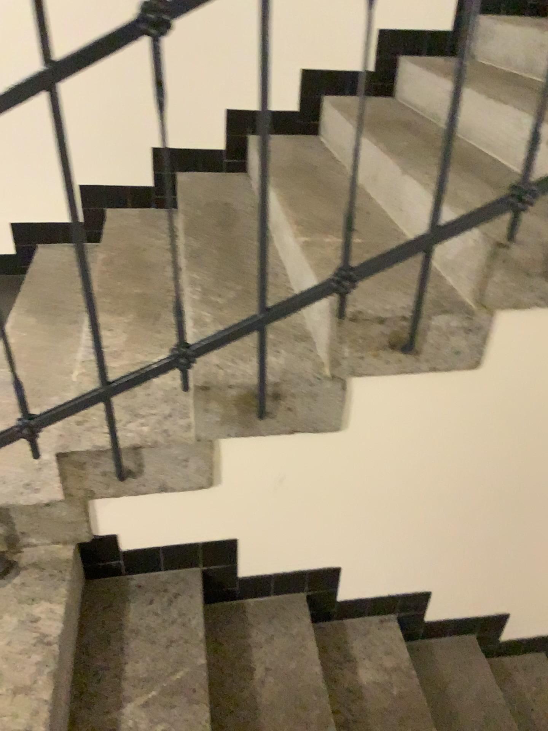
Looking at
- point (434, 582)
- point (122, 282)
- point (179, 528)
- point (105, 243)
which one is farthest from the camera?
point (105, 243)

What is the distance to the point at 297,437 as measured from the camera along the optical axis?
1422 millimetres

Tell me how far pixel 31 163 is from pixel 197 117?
2.28ft

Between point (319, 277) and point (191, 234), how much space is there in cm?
66

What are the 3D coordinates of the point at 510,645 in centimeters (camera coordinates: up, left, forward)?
(-98, -81, 207)

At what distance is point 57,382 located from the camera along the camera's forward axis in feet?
5.75

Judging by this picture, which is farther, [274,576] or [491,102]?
[491,102]

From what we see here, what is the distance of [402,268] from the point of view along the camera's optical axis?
50.7 inches

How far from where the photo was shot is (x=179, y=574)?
162 cm

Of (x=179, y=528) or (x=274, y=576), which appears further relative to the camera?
(x=274, y=576)

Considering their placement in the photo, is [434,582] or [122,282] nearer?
[434,582]

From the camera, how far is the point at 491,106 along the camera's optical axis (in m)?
2.03

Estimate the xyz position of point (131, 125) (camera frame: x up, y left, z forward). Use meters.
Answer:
(0.93, 0.57, 2.41)

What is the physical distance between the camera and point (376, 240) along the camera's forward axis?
159 centimetres

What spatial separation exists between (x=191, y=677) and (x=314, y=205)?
1305 millimetres

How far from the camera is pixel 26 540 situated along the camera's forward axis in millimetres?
1427

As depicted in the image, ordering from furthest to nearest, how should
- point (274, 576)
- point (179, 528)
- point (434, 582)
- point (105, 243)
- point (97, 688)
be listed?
point (105, 243), point (434, 582), point (274, 576), point (179, 528), point (97, 688)

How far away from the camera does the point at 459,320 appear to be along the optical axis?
129 centimetres

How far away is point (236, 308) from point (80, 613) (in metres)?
0.84

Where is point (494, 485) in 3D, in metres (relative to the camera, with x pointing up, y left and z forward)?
(-0.34, -0.60, 1.63)

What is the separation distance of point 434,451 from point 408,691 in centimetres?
74

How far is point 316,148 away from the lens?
2314mm

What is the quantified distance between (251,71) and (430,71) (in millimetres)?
694
